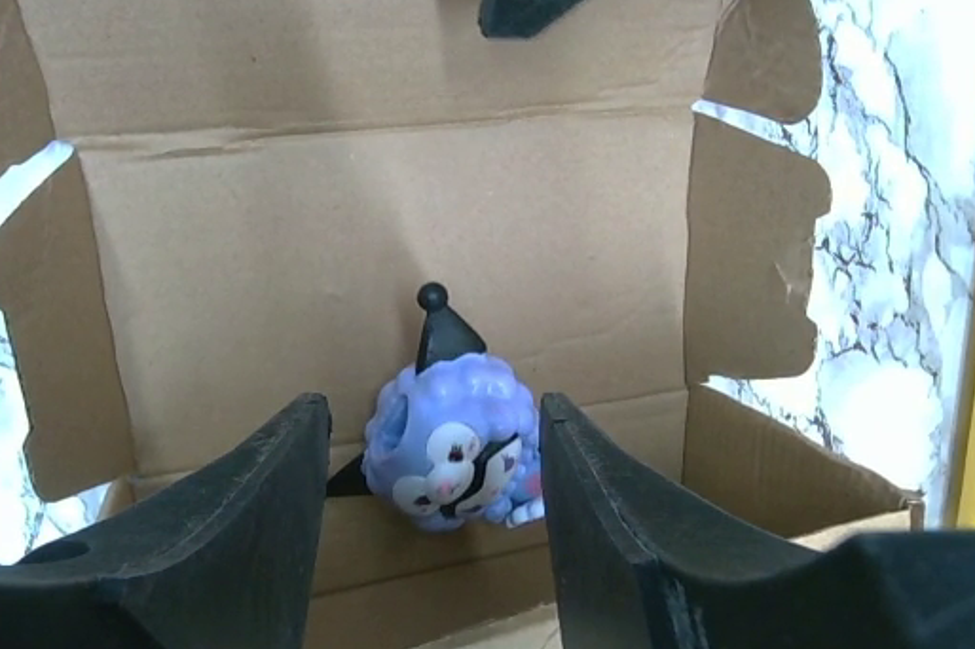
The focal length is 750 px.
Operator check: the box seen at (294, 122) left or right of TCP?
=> left
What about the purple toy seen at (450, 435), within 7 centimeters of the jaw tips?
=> Yes
